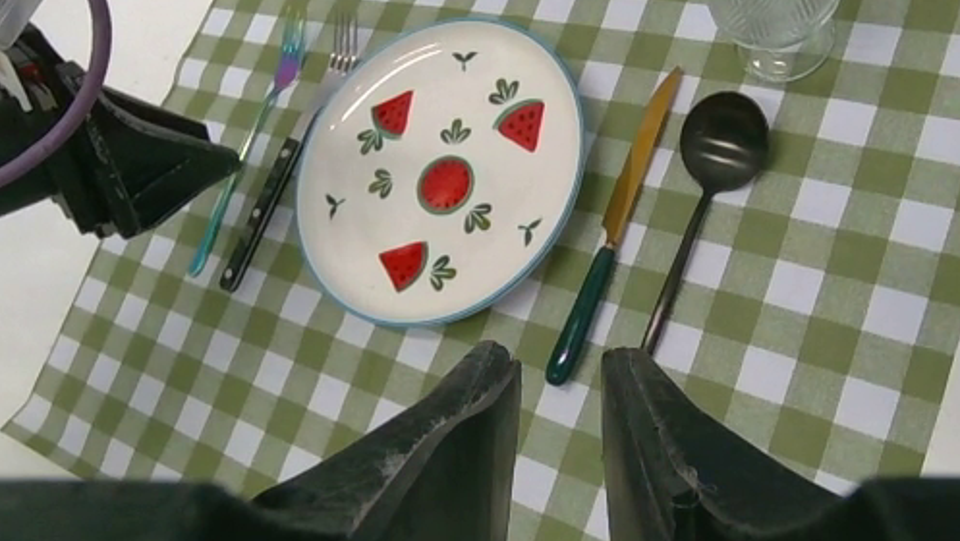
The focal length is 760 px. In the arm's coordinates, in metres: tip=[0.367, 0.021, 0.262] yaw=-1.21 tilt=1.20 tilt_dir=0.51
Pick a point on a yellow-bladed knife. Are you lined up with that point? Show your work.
Yellow-bladed knife: pixel (564, 356)
Where the gripper would land if lowered straight down: (745, 442)
Error right in the image ≈ -0.093 m
Error up in the image ≈ 0.048 m
Image right, in the arm's axes = (cos(yaw), sin(yaw)) = (cos(-1.21), sin(-1.21)) = (0.353, -0.936)
Image up, in the arm's axes = (-sin(yaw), cos(yaw)) = (0.936, 0.353)
Move = error right · image right + error up · image up = -0.093 · (0.353, -0.936) + 0.048 · (0.936, 0.353) = (0.012, 0.104) m
New position = tip + move = (0.367, 0.021) + (0.012, 0.104) = (0.379, 0.125) m
Length of the move = √(0.012² + 0.104²) = 0.105 m
Lined up (within 0.02 m)? 0.105 ≥ 0.02, so no
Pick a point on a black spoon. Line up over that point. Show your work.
Black spoon: pixel (723, 143)
Where the gripper would land if lowered straight down: (745, 442)
Error right in the image ≈ 0.001 m
Error up in the image ≈ 0.153 m
Image right, in the arm's axes = (cos(yaw), sin(yaw)) = (cos(-1.21), sin(-1.21)) = (0.353, -0.936)
Image up, in the arm's axes = (-sin(yaw), cos(yaw)) = (0.936, 0.353)
Move = error right · image right + error up · image up = 0.001 · (0.353, -0.936) + 0.153 · (0.936, 0.353) = (0.144, 0.053) m
New position = tip + move = (0.367, 0.021) + (0.144, 0.053) = (0.511, 0.074) m
Length of the move = √(0.144² + 0.053²) = 0.153 m
Lined up to begin with (within 0.02 m)? 0.153 ≥ 0.02, so no
